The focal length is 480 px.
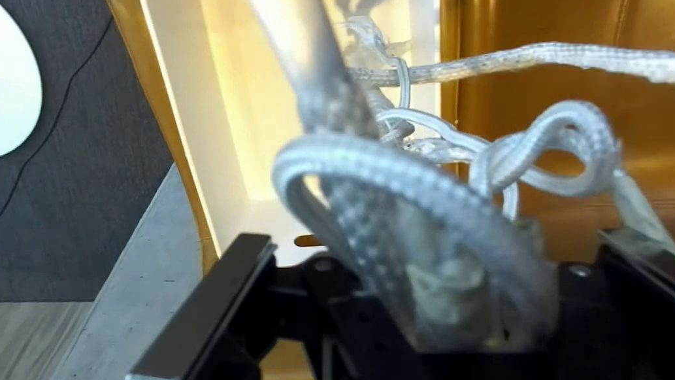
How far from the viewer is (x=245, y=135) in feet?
2.233

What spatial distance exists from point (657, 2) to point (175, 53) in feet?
2.009

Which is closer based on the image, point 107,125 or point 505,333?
point 505,333

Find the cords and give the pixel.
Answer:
(396, 206)

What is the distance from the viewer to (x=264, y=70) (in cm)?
63.6

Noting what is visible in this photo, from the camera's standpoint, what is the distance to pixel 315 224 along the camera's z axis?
0.416ft

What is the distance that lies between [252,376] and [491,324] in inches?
2.36

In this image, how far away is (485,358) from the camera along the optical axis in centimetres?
9.6

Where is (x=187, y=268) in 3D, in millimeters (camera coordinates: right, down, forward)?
(-329, 172, 1036)

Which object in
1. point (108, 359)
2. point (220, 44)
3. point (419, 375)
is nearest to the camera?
point (419, 375)

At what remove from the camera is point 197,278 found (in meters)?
1.003

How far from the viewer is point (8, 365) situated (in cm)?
152.3

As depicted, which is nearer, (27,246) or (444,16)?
(444,16)

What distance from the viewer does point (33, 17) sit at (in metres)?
1.262

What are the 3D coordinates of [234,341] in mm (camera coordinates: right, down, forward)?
(-22, 33, 102)

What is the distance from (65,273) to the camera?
168.1 cm

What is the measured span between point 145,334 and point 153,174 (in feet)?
2.501

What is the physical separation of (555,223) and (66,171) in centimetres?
141.5
